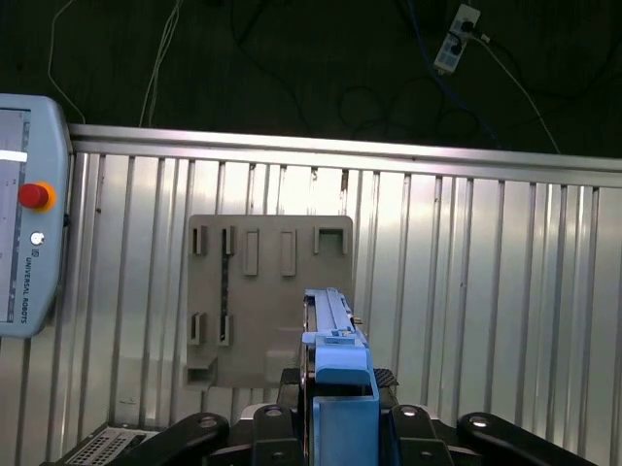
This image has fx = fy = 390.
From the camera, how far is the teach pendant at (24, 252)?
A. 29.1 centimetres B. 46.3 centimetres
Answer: B
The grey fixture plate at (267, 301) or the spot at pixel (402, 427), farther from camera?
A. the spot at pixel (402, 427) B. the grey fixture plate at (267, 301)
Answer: B
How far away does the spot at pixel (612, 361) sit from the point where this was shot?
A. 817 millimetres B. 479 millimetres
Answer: B
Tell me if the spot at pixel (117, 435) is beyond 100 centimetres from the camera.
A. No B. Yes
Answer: A
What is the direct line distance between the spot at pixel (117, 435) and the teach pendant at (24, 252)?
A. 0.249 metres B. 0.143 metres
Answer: A
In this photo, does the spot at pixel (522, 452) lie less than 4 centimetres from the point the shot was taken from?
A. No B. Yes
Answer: A
